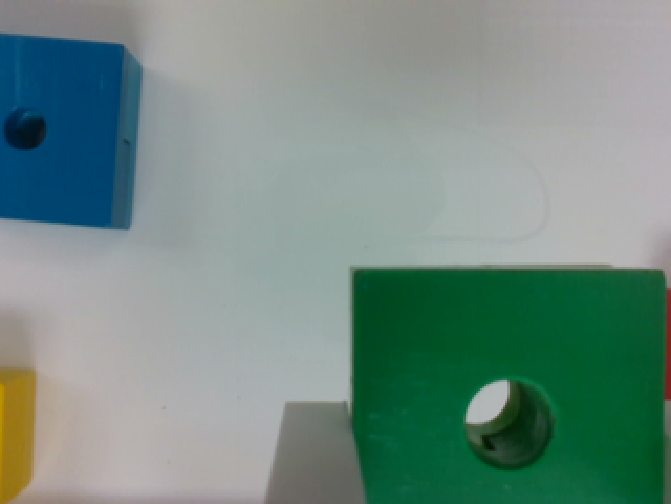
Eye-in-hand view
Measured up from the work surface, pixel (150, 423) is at 0 millimeters.
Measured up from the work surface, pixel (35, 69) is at 28 millimeters.
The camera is 270 millimeters above the work surface.
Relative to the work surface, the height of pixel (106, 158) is 28 millimeters.
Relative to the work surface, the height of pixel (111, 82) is 28 millimeters.
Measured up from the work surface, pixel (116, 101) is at 28 millimeters.
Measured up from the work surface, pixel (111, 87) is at 28 millimeters.
